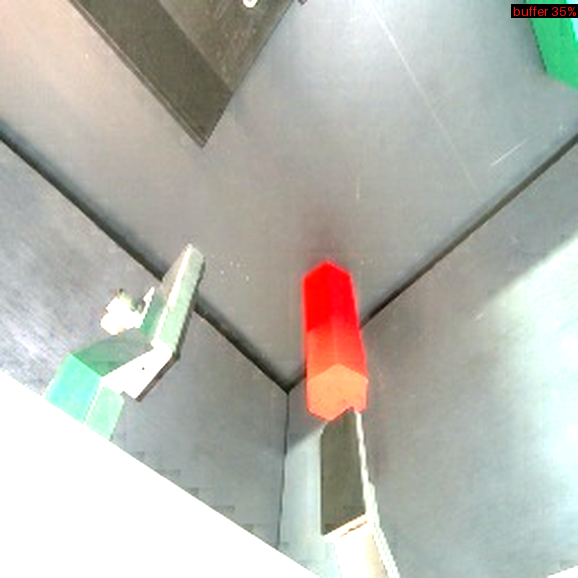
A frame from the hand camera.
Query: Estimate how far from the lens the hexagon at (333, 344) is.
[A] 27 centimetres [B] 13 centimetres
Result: [A]
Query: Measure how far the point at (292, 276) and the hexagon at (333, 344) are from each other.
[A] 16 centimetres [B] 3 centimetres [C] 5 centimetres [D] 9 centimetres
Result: [D]
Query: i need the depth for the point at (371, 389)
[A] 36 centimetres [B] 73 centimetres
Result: [A]
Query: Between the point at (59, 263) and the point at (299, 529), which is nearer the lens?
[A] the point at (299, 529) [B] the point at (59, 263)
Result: [B]
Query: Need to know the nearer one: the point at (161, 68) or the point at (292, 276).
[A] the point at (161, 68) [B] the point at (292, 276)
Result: [A]
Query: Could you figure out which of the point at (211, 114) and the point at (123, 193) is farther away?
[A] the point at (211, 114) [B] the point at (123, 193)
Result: [B]
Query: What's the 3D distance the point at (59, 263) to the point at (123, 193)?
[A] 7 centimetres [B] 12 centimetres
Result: [A]
